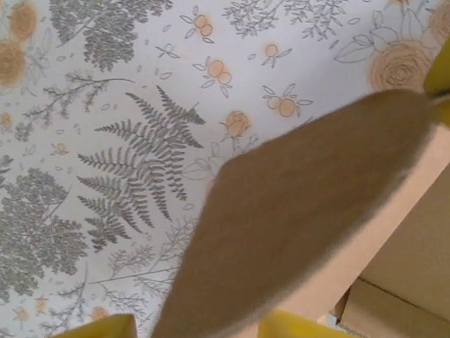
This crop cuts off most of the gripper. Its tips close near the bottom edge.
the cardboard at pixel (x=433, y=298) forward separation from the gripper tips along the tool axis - 5.6 inches
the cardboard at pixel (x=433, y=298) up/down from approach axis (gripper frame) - down: 4.6 inches
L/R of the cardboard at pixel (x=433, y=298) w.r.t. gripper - right
